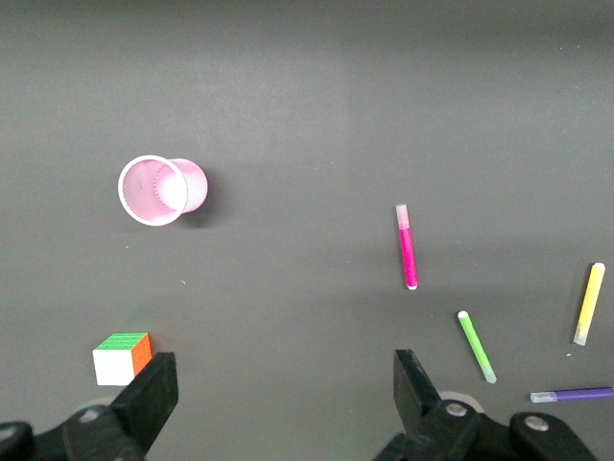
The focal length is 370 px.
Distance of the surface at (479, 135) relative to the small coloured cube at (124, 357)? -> 61.9 cm
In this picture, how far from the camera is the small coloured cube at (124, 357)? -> 56.1 cm
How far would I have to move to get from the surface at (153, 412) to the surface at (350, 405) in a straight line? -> 55.6 cm
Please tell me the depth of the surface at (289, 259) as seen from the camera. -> 57.7 cm
